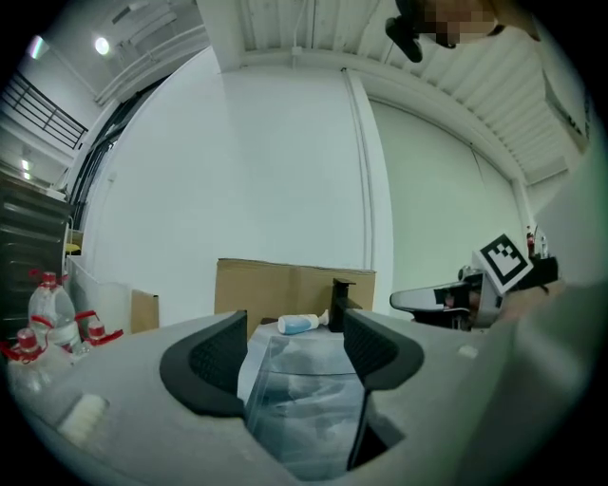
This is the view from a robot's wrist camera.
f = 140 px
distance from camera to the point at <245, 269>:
505 mm
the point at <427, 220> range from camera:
814 mm
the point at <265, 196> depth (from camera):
584 mm
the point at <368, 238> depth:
558 mm
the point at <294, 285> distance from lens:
497 mm
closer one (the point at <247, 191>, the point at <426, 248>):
The point at <247, 191>
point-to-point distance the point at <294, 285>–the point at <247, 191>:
442 mm
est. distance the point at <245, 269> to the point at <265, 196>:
308 mm
